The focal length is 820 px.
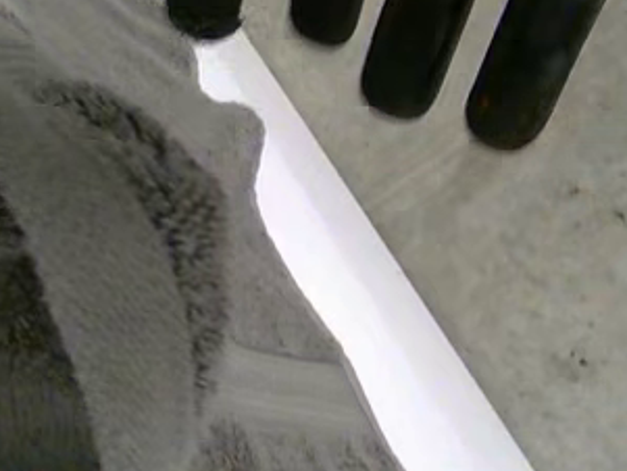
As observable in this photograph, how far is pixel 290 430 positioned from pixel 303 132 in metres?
0.48

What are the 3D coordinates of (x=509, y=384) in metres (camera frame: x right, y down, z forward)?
(0.153, 0.117, 0.674)

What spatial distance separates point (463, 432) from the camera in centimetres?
55.4

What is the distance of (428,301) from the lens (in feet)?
2.34

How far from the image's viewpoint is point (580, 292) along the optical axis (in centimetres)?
66.4

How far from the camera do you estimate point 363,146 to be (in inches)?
30.15

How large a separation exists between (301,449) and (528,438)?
16.20 inches

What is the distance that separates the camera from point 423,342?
2.034 feet

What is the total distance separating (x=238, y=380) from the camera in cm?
28.8

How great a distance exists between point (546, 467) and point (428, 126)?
0.30 m

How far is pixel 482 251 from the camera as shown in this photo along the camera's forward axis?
702mm

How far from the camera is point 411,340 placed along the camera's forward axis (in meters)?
0.59

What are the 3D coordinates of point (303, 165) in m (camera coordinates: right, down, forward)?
(-0.010, -0.057, 0.668)

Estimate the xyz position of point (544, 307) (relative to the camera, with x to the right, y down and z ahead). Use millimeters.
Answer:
(181, 56, 673)

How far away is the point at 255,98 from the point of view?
2.283 feet
